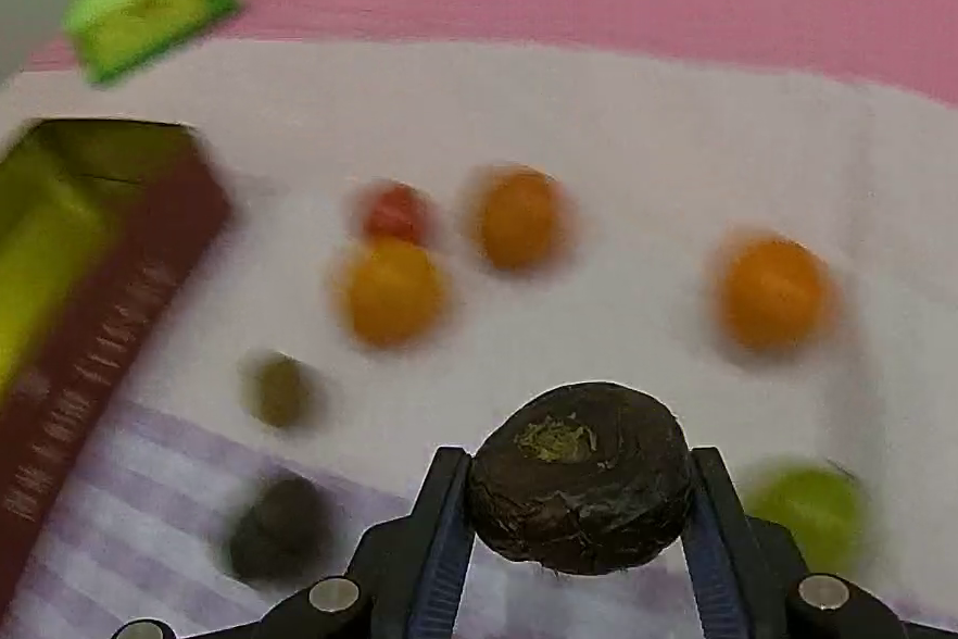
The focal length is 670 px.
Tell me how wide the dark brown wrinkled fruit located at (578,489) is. approx. 3.5 cm
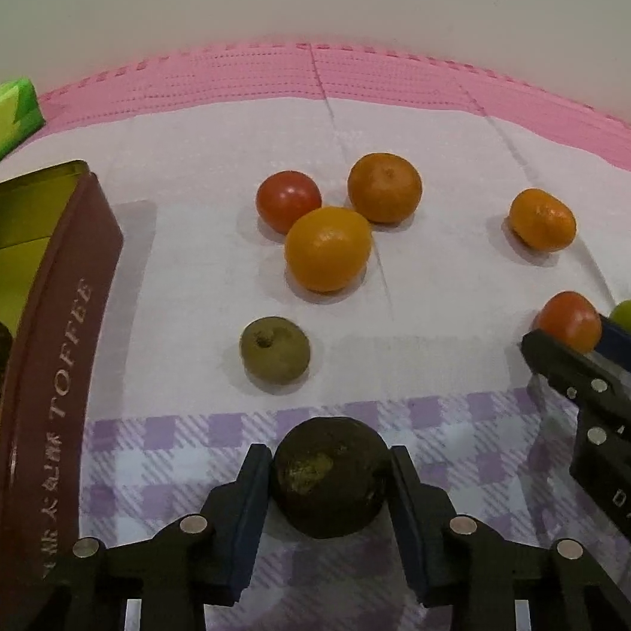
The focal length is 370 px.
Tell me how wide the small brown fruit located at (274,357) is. approx. 2.5 cm
